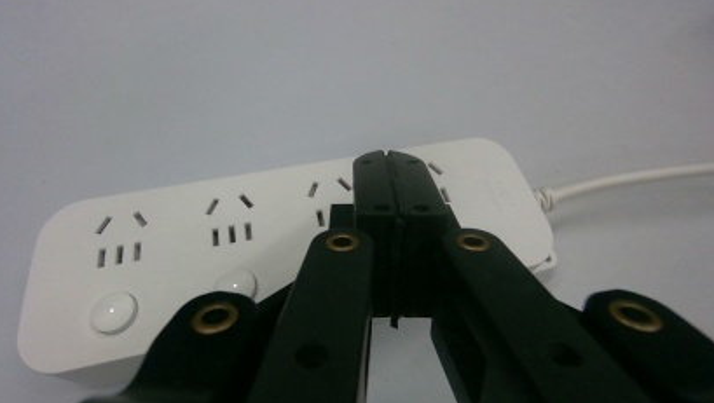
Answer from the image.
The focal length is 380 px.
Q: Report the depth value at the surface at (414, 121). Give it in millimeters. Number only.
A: 231
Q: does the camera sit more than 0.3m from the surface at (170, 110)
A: no
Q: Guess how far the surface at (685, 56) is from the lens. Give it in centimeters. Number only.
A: 27
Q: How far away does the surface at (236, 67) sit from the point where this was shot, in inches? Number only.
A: 10
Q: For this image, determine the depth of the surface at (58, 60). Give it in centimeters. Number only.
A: 25
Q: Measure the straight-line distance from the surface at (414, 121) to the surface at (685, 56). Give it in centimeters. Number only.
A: 22
